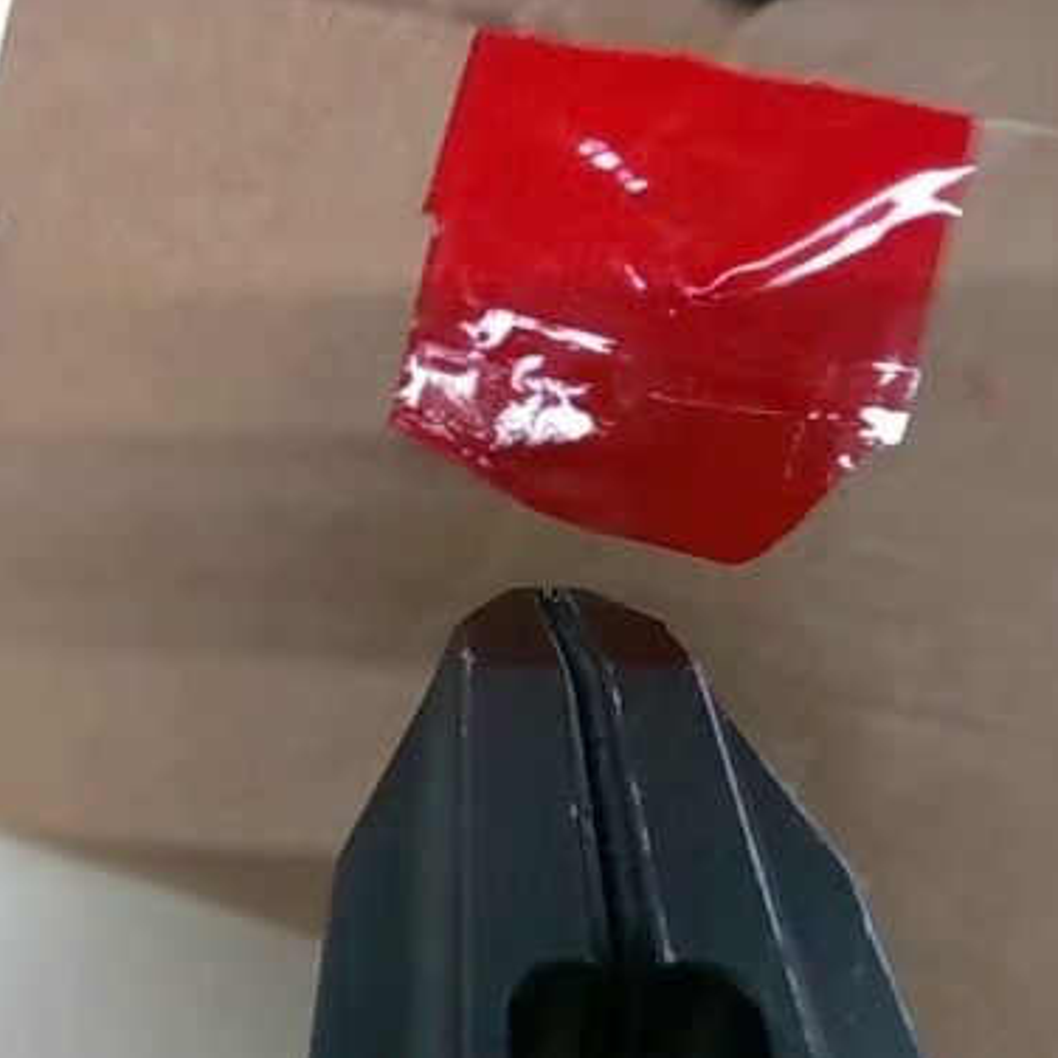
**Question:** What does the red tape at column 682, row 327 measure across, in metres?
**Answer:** That'd be about 0.043 metres.

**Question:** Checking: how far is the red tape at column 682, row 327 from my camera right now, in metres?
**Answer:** Roughly 0.093 metres from the viewpoint.

